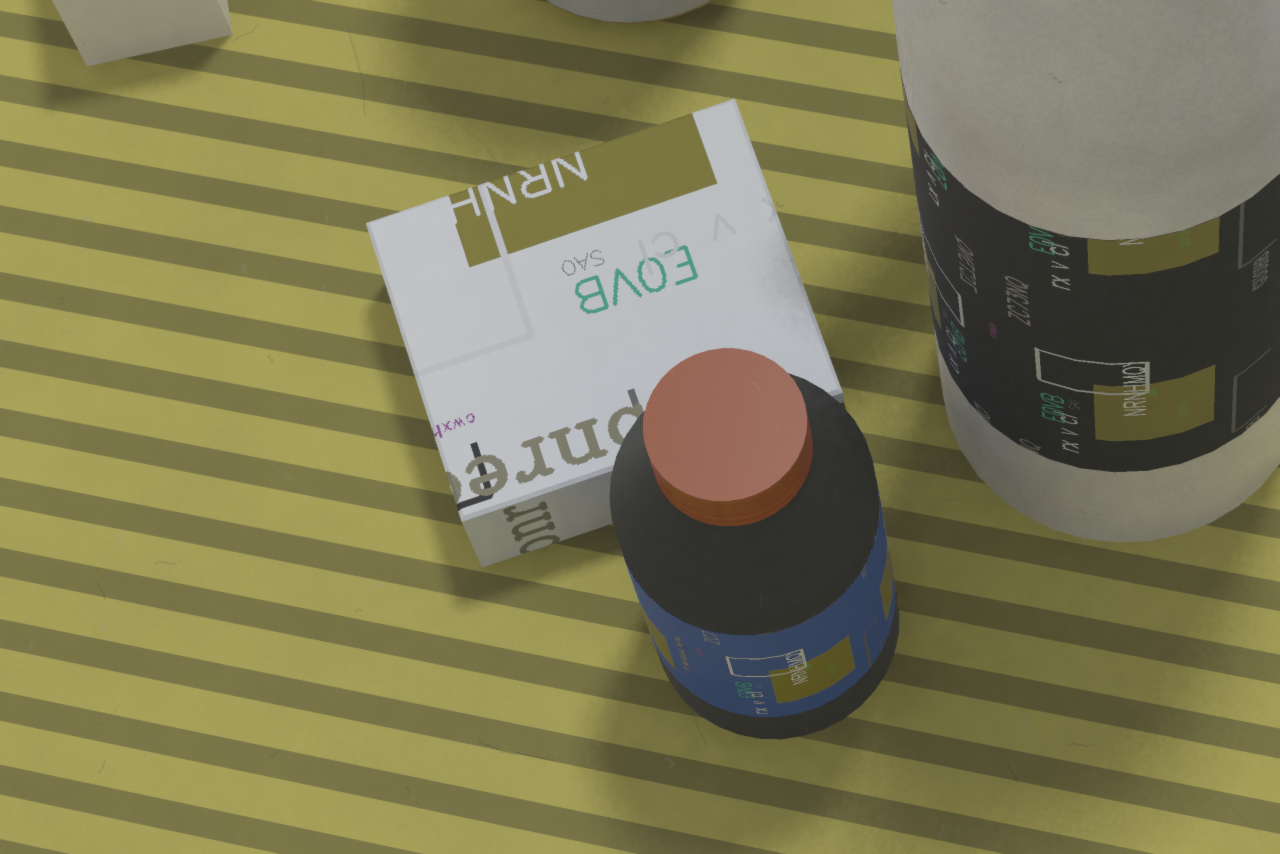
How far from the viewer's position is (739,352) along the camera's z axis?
2.491ft

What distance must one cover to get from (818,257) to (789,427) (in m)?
0.137

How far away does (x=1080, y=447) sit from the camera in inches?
31.76

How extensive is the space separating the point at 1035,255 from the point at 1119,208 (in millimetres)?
29

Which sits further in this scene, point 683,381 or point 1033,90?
point 683,381

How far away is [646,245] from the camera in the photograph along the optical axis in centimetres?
85.9

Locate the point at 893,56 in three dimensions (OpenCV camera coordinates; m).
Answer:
(0.055, -0.080, 0.900)

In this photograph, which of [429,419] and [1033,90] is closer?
[1033,90]

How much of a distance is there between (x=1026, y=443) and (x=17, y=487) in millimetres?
220

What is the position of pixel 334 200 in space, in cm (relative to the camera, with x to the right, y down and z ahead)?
(-6.6, -4.9, 90.3)

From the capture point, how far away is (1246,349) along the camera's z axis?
77.7 centimetres

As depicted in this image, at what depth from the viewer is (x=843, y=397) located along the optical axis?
2.770ft

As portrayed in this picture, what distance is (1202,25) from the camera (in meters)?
0.666

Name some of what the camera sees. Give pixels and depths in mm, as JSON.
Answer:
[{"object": "bottle", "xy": [756, 545], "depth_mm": 765}]

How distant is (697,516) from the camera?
76.0cm

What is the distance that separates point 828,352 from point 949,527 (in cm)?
4.7

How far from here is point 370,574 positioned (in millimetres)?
870

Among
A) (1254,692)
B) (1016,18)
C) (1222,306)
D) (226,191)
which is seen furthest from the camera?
(226,191)
